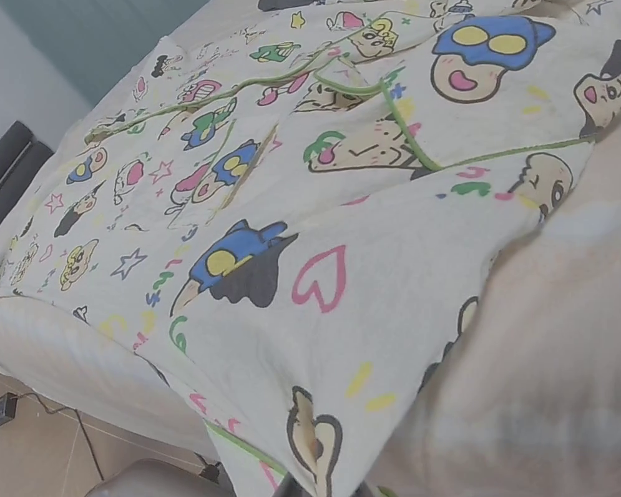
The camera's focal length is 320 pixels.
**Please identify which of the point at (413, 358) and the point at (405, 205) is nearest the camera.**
the point at (413, 358)

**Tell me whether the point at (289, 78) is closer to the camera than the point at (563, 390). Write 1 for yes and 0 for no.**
0

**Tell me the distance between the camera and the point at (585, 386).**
0.074 m

